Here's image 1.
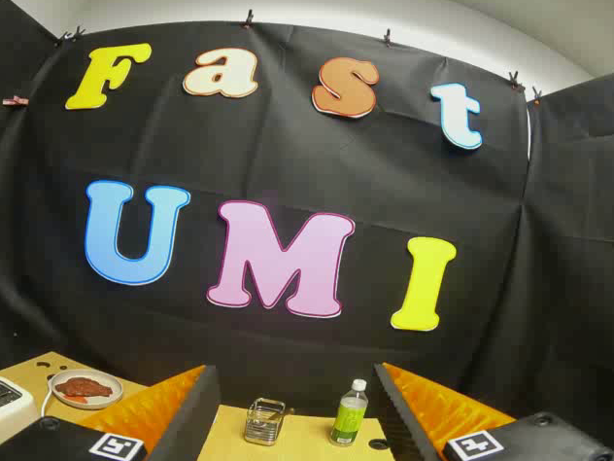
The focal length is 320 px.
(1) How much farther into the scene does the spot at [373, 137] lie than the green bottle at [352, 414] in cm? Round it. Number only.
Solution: 28
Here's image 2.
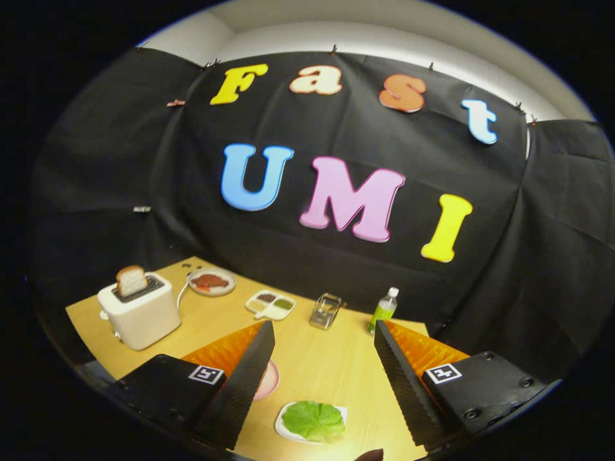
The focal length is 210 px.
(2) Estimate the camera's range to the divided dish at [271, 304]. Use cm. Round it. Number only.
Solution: 70
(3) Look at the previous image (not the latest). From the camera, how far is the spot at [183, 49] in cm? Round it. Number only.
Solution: 83
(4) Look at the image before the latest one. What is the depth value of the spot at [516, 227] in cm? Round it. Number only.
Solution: 85
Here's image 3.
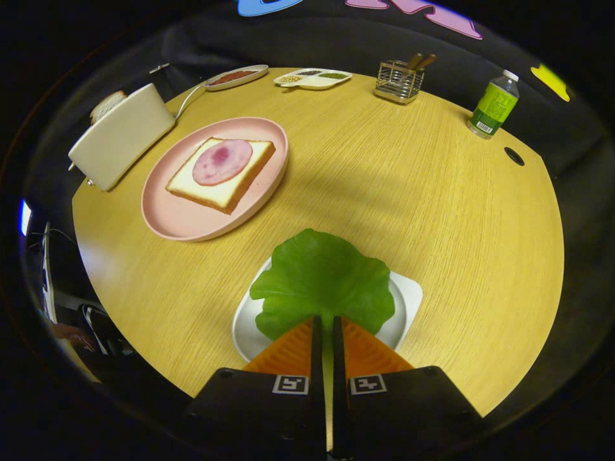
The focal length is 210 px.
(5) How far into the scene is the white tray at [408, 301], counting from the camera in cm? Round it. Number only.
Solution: 16
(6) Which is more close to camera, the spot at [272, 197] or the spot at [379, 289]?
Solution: spot at [379, 289]
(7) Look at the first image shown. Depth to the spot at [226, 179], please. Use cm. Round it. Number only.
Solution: 80
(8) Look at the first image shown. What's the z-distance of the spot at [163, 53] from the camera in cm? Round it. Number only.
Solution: 83
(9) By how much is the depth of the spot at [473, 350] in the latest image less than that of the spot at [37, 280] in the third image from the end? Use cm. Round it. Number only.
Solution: 63
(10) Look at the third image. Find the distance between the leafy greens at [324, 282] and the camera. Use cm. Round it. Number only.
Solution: 15
